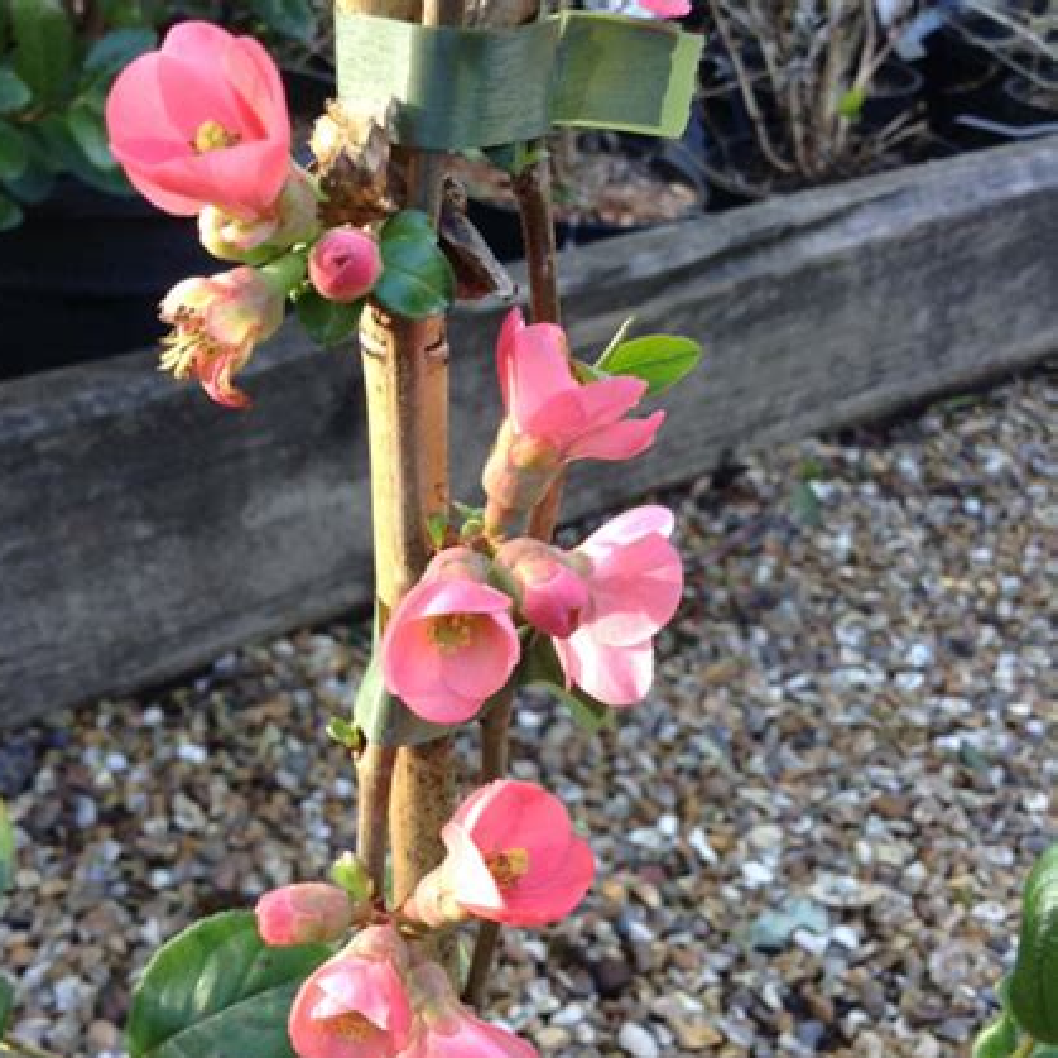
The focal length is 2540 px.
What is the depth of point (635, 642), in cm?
50.5
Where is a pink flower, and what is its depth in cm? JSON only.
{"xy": [622, 607], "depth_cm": 50.7}
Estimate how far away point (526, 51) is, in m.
0.487
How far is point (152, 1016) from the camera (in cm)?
62.9
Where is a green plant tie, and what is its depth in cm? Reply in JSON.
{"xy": [518, 77], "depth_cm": 48.8}
